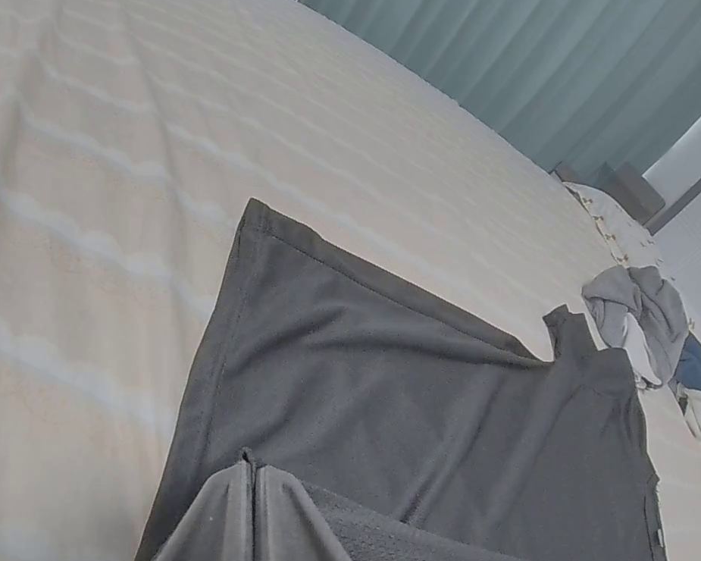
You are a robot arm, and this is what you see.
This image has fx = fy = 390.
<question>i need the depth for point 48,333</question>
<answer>I'd estimate 0.148 m.</answer>
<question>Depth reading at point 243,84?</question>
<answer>0.428 m from the camera.</answer>
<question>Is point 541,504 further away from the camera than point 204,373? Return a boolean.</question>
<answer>true</answer>
